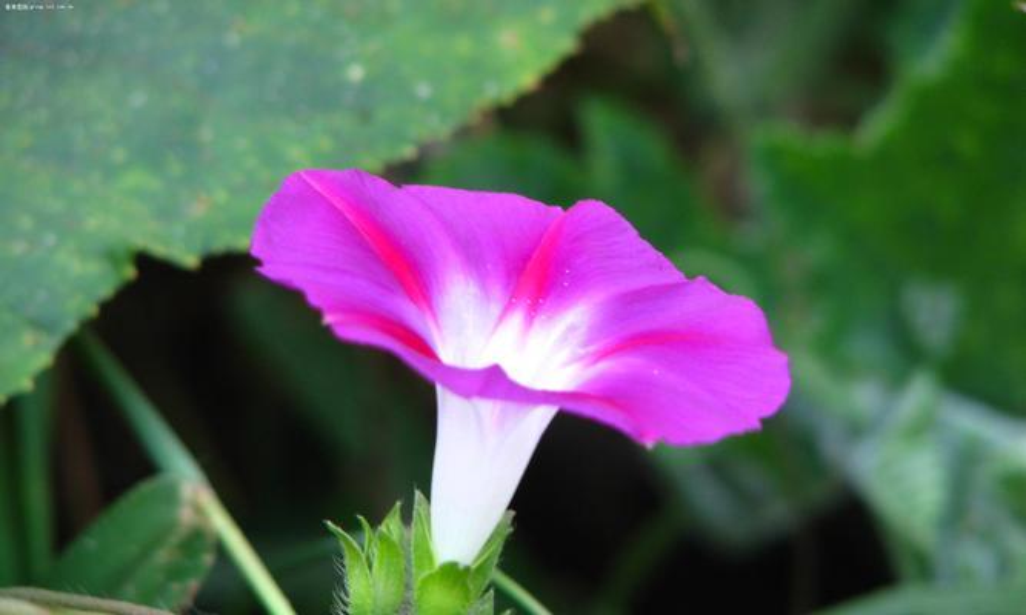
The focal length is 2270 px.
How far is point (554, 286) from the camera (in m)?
0.265
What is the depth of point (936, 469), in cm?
39.3
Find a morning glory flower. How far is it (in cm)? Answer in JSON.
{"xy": [520, 326], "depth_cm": 26.5}
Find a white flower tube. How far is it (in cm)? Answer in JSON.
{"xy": [479, 468], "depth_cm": 25.3}
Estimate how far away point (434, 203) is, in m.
0.261
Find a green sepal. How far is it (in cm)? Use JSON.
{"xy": [422, 538], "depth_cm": 25.5}
